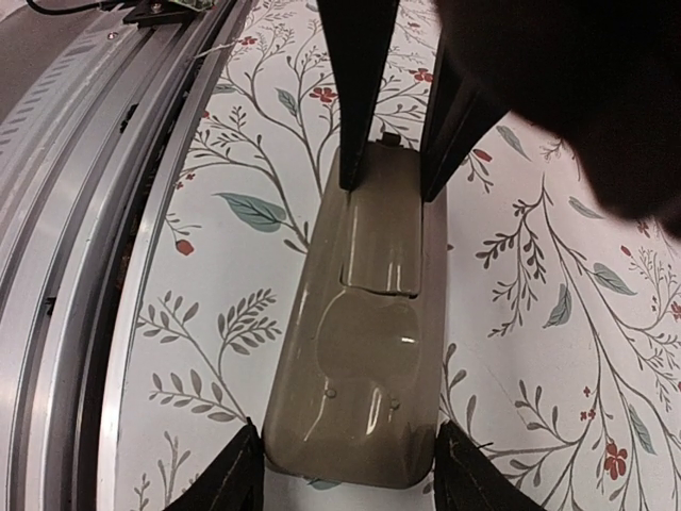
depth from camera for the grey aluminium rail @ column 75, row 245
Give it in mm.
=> 128 millimetres
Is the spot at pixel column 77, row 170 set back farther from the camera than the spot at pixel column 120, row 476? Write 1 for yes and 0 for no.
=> 1
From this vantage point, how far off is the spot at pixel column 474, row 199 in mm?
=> 164 millimetres
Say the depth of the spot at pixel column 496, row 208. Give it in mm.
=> 163 millimetres
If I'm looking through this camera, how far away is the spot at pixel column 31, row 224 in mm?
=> 130 millimetres
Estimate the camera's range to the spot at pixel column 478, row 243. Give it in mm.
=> 150 millimetres
